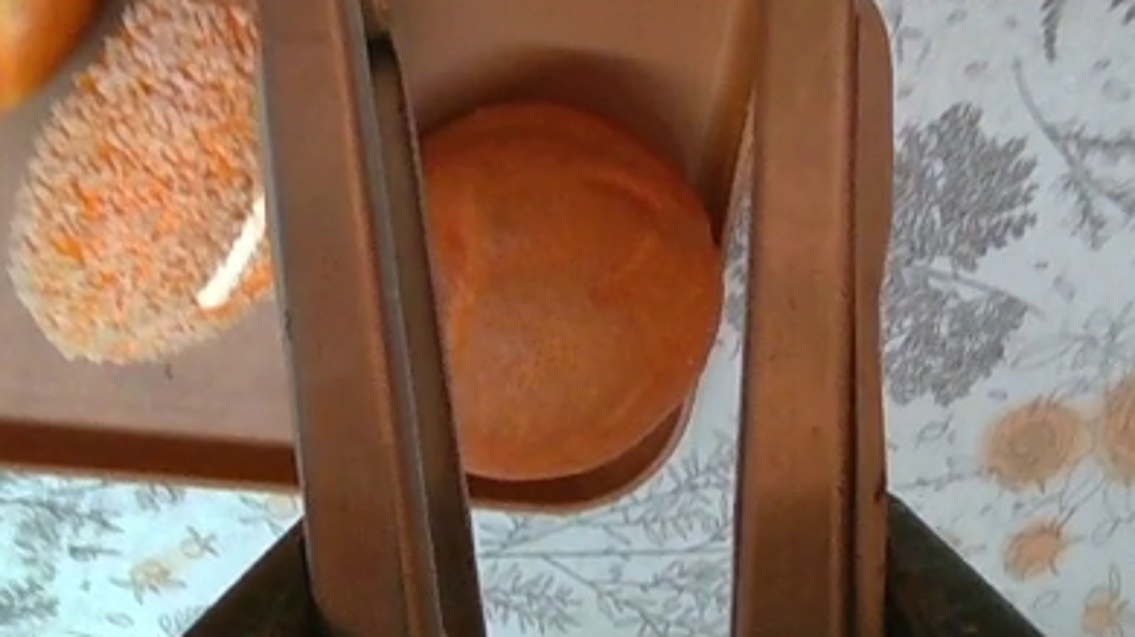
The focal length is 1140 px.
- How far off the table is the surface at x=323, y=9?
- 20.1 cm.
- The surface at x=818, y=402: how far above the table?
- 22.2 cm.
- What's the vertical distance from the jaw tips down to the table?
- 20.4 cm.
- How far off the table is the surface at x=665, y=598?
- 0.0 cm.
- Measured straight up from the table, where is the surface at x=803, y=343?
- 22.0 cm.
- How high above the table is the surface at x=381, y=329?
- 21.4 cm.
